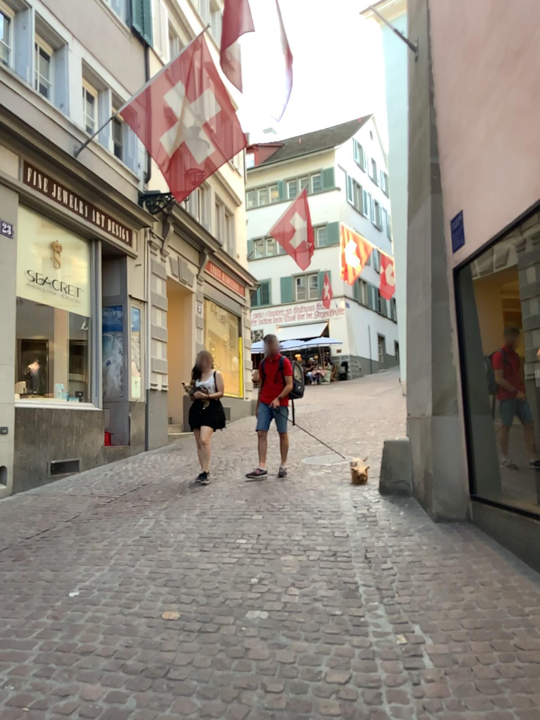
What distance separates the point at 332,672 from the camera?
248cm

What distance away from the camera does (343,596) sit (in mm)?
3225

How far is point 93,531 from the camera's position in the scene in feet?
14.8

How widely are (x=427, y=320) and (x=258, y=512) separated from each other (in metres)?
2.12

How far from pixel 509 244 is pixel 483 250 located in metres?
0.18

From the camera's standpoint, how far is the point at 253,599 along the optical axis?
126 inches

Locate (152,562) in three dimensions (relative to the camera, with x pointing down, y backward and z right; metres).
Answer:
(1.34, -3.80, -0.75)

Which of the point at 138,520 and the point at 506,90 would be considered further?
the point at 138,520

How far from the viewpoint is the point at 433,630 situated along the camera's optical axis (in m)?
2.81

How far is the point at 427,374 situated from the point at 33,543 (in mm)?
3262

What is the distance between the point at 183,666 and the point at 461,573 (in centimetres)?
177

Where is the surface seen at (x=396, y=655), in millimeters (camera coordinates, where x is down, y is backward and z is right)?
(1322, -2596, 557)

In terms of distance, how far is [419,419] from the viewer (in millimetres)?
4926

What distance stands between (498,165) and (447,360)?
5.19 ft

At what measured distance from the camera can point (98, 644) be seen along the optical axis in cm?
271

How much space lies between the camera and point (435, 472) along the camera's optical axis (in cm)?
480

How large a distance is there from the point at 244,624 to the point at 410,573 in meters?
1.13

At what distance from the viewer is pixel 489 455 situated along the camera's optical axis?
4629mm

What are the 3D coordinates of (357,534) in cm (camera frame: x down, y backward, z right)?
(132, -431, 64)
